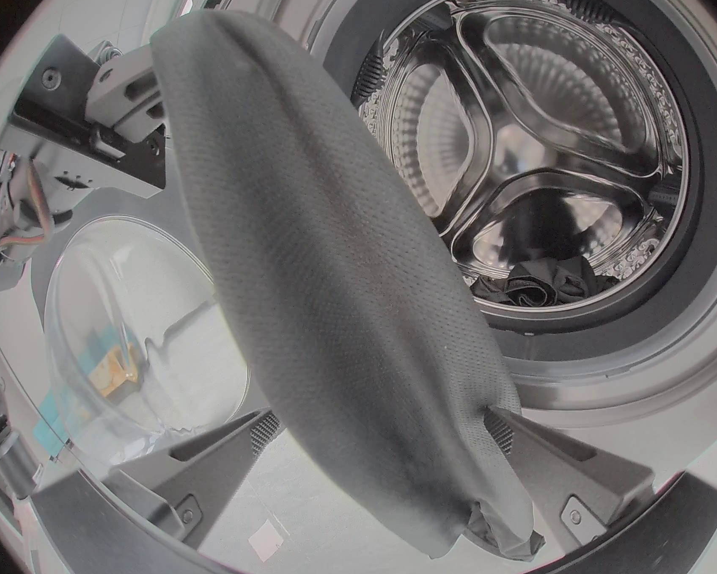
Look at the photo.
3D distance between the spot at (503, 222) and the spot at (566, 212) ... 118 millimetres
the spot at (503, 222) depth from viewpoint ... 356 millimetres
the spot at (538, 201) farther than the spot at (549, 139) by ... 70 millimetres
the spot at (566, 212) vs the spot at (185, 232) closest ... the spot at (185, 232)
